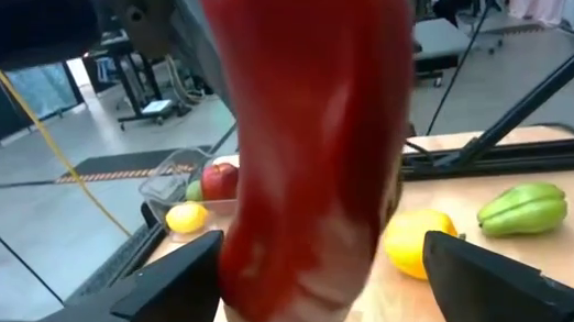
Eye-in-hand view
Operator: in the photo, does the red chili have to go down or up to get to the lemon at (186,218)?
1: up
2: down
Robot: 2
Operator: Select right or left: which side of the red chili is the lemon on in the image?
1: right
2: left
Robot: 2
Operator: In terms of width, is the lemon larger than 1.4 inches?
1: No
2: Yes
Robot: 2
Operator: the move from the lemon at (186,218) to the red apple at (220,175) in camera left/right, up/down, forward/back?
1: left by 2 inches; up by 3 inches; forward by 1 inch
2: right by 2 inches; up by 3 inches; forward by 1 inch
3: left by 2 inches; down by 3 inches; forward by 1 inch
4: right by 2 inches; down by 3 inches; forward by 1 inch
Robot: 2
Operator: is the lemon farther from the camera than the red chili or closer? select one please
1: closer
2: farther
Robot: 2
